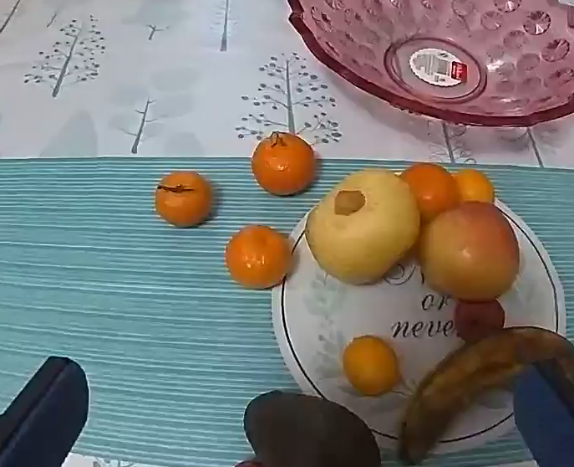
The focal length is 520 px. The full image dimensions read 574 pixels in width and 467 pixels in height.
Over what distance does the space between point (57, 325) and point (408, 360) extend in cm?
23.6

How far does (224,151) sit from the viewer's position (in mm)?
403

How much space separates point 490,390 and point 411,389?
51mm

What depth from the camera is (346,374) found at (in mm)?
294

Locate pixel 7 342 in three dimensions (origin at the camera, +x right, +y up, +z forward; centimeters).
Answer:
(-19.7, -7.8, 31.8)

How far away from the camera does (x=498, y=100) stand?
41.5 cm

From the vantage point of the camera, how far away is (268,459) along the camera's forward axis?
24.6cm

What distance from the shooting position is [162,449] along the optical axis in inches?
11.23

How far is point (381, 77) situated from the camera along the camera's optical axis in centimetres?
43.9

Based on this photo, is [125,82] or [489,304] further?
[125,82]

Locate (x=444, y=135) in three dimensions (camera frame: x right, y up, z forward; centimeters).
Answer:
(13.2, 8.2, 41.1)

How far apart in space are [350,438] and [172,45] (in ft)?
1.303

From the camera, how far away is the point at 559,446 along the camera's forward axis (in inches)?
3.34

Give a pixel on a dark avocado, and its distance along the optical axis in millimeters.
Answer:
[312,450], 240 millimeters

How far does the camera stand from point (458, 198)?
0.345 m

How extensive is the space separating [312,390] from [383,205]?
12.0 cm

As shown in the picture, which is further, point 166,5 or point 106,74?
point 166,5

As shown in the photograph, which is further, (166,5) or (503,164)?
(166,5)
